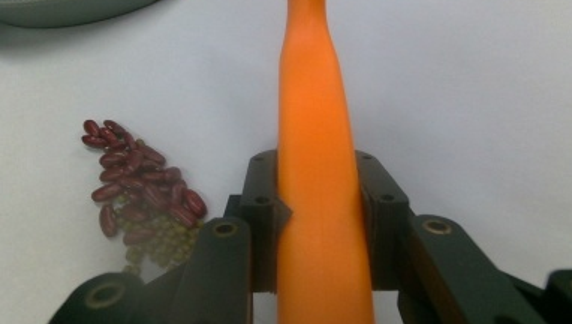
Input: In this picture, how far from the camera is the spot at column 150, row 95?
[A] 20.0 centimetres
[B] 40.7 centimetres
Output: [A]
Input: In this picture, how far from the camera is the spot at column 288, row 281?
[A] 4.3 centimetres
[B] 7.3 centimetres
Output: [B]
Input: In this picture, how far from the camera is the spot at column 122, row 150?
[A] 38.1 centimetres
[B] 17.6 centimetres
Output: [B]
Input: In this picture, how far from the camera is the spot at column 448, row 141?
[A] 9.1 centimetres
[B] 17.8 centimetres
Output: [B]
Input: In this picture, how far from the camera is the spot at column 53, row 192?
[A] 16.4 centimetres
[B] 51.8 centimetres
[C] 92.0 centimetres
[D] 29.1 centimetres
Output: [A]
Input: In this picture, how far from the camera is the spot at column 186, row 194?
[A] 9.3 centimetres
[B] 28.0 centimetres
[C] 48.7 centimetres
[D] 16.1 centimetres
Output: [D]
